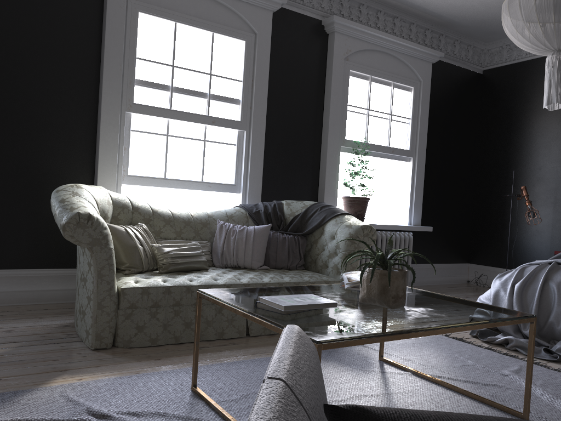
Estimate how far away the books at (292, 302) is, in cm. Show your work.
Opposite edges: (262, 304), (334, 300)
Actual size ~ 33.5 cm
Size in pixels = sqrt((334 - 262)**2 + (304 - 300)**2) = 72 px
Focal length ~ 490 px
Distance from the camera = focal length * actual size / size in pixels = 490 * 33.5 / 72 = 228.0 cm
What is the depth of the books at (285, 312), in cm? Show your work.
Opposite edges: (256, 306), (321, 313)
Actual size ~ 31.4 cm
Size in pixels = sqrt((321 - 256)**2 + (313 - 306)**2) = 65 px
Distance from the camera = focal length * actual size / size in pixels = 490 * 31.4 / 65 = 236.7 cm
